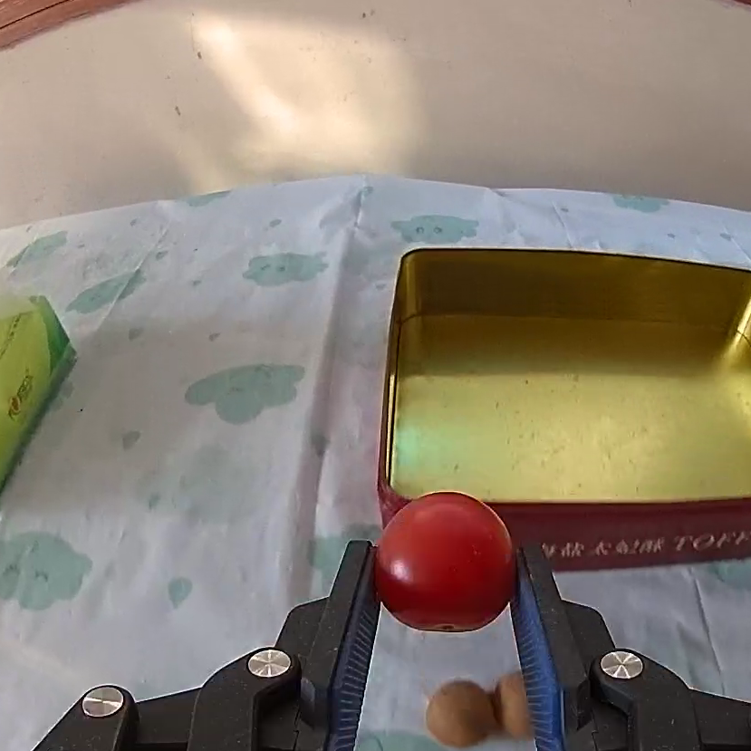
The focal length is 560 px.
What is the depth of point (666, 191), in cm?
58.9
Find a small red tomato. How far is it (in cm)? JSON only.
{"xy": [447, 553], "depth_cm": 10.8}
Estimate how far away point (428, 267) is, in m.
0.318
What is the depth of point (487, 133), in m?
0.559
